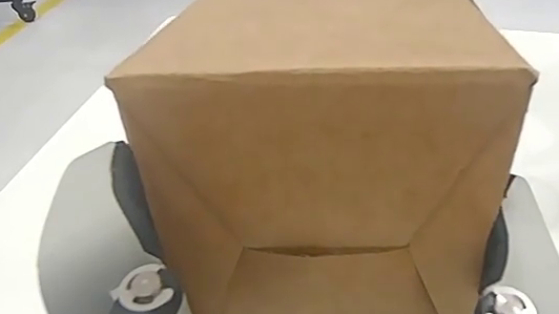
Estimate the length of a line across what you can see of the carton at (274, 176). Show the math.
Actual size ≈ 7.3 cm
Opposite edges: (142, 176), (506, 176)
Apparent size = 506 − 142 = 364 px
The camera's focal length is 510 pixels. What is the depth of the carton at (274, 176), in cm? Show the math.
Distance from the camera = focal length × actual size ÷ apparent size = 510 × 7.3 ÷ 364 = 10.2 cm
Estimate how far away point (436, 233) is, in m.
0.108
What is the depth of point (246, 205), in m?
0.104
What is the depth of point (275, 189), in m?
0.102
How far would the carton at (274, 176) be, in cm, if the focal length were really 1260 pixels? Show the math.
Distance from the camera = focal length × actual size ÷ apparent size = 1260 × 7.3 ÷ 364 = 25.3 cm
